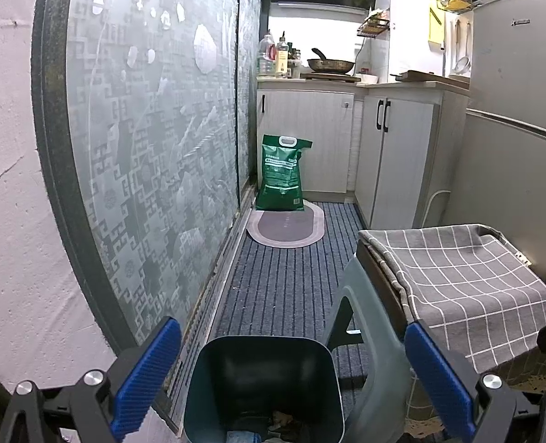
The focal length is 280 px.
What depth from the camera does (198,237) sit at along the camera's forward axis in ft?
2.373

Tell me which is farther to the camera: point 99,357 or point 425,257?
point 425,257

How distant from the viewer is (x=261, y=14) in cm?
158.5

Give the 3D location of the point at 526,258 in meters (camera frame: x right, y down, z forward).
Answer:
(0.435, 0.056, 0.334)

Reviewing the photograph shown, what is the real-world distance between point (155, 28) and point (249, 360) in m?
0.623

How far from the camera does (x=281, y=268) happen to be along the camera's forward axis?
109.8 centimetres

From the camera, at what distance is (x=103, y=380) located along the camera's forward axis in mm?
63

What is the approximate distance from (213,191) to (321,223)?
0.740 m

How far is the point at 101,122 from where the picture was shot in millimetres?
301

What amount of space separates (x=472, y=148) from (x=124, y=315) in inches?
31.09

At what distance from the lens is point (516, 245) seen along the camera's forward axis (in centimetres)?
37.2

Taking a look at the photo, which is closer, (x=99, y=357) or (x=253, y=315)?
(x=99, y=357)

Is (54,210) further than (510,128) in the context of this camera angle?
No

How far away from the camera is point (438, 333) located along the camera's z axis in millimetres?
231

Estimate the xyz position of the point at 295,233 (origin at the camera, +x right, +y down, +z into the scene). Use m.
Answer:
(0.107, 0.057, 1.346)

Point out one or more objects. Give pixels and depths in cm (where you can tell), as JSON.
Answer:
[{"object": "fridge", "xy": [531, 122]}, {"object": "oval mat", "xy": [287, 229], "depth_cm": 137.8}, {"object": "cloth", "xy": [463, 286], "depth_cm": 30.5}, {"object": "dark green trash bin", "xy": [264, 395], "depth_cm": 51.0}, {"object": "green sack", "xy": [284, 174], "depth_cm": 151.6}]

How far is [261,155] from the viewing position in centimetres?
158.1

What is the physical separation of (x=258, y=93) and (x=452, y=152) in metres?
1.107
